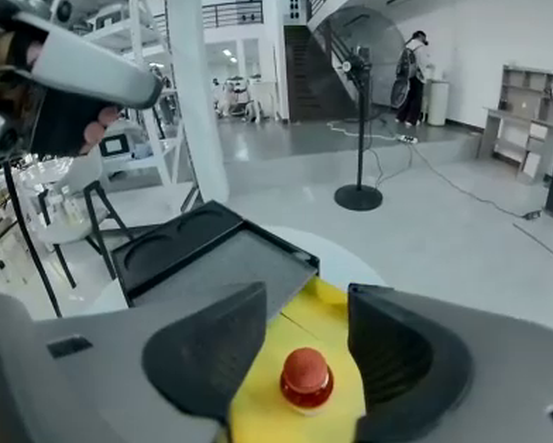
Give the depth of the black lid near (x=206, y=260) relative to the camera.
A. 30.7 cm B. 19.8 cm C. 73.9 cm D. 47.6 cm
A.

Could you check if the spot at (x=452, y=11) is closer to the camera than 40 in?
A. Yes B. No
B.

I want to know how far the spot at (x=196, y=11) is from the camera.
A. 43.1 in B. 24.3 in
A.

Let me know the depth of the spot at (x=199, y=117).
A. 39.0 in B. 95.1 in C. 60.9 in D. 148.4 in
C.

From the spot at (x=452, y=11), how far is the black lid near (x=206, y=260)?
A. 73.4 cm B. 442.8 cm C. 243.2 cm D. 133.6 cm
B.

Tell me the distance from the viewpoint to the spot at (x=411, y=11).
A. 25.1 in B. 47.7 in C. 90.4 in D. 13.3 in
C.

